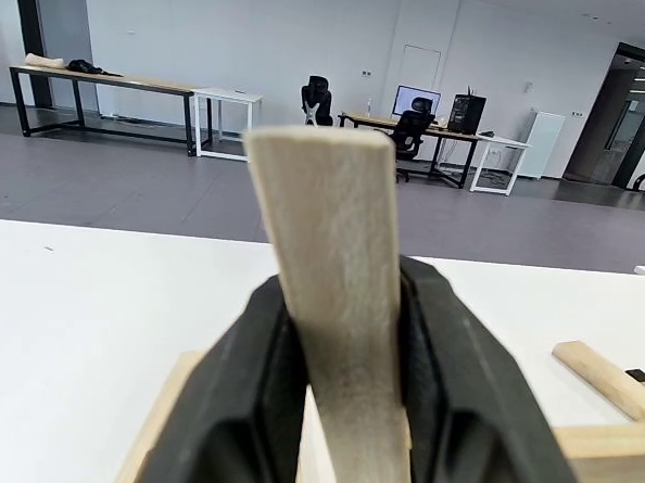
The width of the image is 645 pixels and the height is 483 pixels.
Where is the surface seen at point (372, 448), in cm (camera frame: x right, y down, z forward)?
(1.3, 5.4, 8.2)

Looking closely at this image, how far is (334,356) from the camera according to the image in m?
0.071

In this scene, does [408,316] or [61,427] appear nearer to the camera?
[408,316]

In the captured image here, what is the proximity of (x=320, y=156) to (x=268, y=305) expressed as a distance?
0.033m

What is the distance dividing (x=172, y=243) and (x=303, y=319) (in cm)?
46.8

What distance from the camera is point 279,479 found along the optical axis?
5.9 cm

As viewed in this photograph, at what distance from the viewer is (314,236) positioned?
6.2 cm

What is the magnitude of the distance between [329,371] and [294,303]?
1.9cm

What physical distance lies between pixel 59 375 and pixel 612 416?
50.8cm

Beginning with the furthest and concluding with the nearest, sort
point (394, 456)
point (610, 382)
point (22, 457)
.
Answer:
point (610, 382) → point (22, 457) → point (394, 456)

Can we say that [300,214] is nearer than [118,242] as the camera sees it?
Yes

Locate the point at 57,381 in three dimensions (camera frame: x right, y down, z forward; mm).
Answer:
(-217, 115, 272)

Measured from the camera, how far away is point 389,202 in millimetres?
60

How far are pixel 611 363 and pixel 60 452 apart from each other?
0.517m

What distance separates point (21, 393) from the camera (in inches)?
10.18

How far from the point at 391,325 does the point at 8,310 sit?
0.422m

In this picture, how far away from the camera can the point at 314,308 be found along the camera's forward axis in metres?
0.067

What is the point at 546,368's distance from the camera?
1.161 ft

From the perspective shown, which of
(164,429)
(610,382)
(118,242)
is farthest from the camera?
(118,242)

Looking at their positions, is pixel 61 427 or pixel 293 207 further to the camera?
pixel 61 427

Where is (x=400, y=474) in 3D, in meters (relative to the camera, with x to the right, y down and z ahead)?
(0.021, 0.063, 0.085)

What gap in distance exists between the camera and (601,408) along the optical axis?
12.09 inches

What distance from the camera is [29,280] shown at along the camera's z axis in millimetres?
377
